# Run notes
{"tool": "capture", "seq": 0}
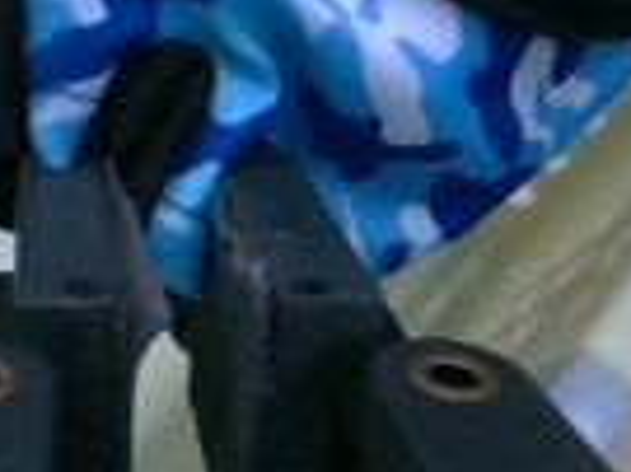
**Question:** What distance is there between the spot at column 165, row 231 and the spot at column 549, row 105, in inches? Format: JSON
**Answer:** {"estimate_in": 1.5}

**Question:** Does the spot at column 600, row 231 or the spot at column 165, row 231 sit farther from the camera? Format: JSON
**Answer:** {"estimate": "spot at column 600, row 231"}

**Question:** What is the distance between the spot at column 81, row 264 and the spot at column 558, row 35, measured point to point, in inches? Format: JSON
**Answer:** {"estimate_in": 2.0}

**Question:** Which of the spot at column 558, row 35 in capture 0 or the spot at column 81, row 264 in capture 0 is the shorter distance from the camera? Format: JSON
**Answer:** {"estimate": "spot at column 81, row 264 in capture 0"}

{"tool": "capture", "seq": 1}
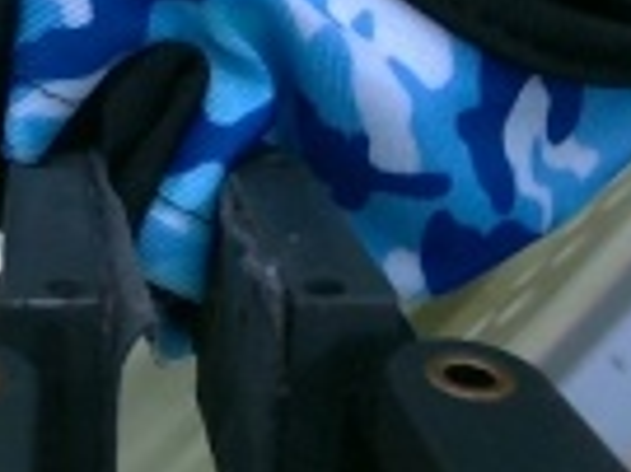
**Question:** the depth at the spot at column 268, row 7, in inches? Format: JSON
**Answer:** {"estimate_in": 3.7}

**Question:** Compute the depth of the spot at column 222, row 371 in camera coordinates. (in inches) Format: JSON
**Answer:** {"estimate_in": 3.6}

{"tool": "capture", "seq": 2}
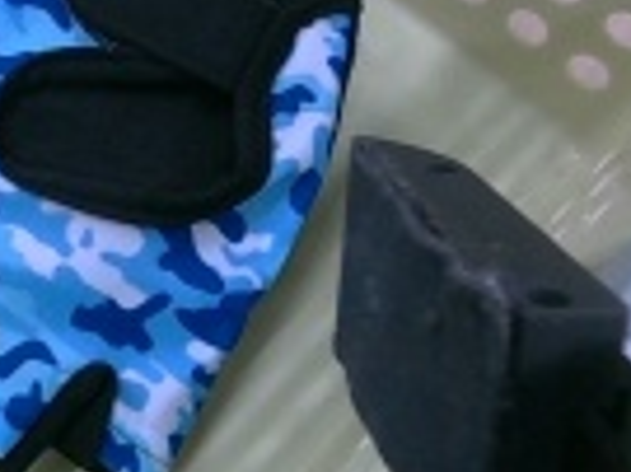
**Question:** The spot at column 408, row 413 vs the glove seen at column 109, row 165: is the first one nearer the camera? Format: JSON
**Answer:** {"estimate": true}

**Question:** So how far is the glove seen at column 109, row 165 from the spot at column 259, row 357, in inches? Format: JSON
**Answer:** {"estimate_in": 2.0}

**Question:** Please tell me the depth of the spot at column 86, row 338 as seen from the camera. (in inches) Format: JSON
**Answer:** {"estimate_in": 7.3}

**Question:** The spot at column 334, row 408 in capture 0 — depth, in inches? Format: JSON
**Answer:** {"estimate_in": 3.1}

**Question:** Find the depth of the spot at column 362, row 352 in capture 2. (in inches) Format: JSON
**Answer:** {"estimate_in": 4.0}

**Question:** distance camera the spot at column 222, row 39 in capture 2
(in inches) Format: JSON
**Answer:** {"estimate_in": 7.9}

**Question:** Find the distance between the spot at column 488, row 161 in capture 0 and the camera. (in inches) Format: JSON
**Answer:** {"estimate_in": 4.1}

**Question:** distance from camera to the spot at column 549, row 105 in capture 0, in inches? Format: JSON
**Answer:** {"estimate_in": 4.1}

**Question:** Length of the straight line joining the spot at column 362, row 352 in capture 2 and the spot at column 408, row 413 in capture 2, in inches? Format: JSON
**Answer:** {"estimate_in": 0.4}

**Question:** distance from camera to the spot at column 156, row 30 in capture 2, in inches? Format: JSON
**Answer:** {"estimate_in": 7.9}

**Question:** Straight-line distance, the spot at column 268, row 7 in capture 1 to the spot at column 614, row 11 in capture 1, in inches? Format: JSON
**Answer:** {"estimate_in": 1.3}

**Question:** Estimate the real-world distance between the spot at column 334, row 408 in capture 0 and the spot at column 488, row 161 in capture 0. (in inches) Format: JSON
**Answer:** {"estimate_in": 1.4}

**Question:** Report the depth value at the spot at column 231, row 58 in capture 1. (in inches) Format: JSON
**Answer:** {"estimate_in": 3.8}

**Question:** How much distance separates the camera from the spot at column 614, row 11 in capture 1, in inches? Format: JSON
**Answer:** {"estimate_in": 4.0}

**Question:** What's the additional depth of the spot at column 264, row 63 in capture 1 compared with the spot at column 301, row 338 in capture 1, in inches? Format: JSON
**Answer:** {"estimate_in": 0.8}

